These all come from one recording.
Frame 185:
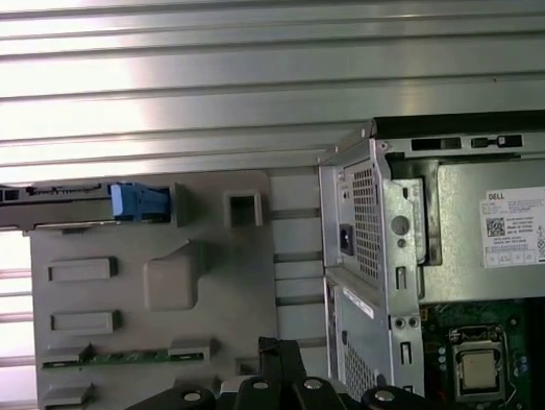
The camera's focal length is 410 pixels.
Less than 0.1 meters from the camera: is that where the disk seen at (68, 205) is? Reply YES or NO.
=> NO
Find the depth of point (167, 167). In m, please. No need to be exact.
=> That's 0.38 meters.
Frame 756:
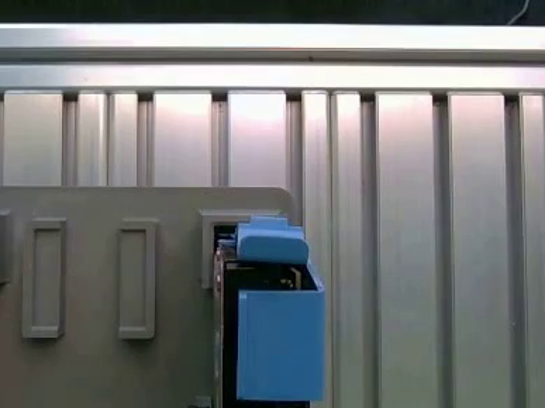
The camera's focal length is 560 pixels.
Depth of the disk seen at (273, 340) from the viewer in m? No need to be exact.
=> 0.13 meters from the camera.
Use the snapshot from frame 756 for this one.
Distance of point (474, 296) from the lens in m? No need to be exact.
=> Estimated at 0.31 meters.
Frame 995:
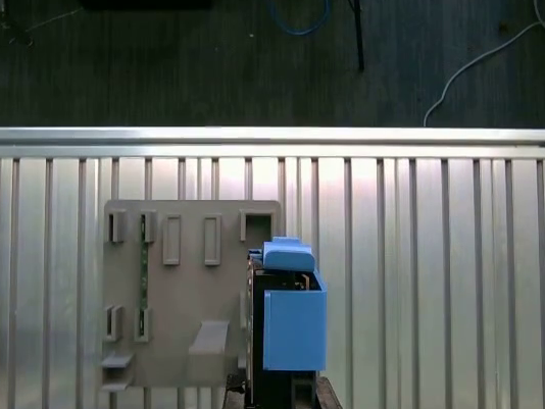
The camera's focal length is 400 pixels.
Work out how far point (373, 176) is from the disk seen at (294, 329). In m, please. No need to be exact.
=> That's roughly 0.40 meters.
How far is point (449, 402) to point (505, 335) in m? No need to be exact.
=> Roughly 0.11 meters in a straight line.
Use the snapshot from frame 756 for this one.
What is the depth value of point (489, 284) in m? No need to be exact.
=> That's 0.31 meters.
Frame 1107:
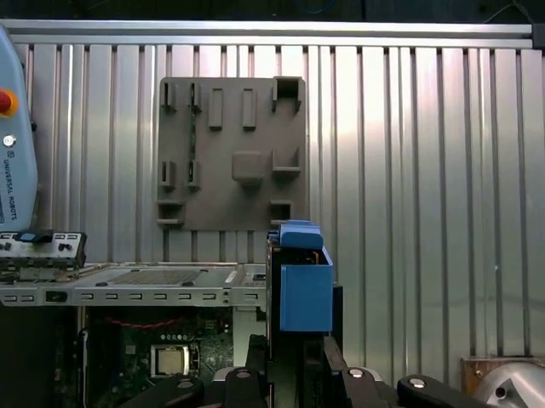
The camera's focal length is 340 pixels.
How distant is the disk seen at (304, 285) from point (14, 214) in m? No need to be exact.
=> Roughly 0.46 meters.
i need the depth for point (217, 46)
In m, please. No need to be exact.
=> It's about 0.49 meters away.
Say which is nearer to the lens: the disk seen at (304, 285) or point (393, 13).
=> It looks like the disk seen at (304, 285) is nearer.
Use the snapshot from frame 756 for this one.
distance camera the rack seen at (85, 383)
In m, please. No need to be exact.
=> Roughly 0.27 meters.
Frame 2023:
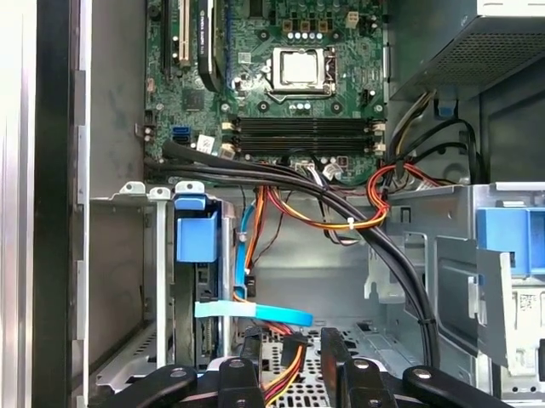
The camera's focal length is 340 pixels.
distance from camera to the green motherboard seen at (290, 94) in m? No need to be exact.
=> I'd say 0.34 meters.
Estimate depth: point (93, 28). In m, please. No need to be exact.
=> Somewhere near 0.24 meters.
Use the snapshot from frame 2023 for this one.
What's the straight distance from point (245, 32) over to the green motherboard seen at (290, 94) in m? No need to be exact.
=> They're about 0.08 meters apart.
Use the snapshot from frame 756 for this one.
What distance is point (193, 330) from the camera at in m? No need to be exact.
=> 0.28 meters or so.
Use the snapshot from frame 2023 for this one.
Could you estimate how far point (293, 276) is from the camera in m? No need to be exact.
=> 0.36 meters, roughly.
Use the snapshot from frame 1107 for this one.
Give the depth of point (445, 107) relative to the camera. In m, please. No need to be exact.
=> I'd say 0.49 meters.
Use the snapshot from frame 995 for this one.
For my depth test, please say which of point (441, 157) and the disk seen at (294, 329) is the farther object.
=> Point (441, 157).
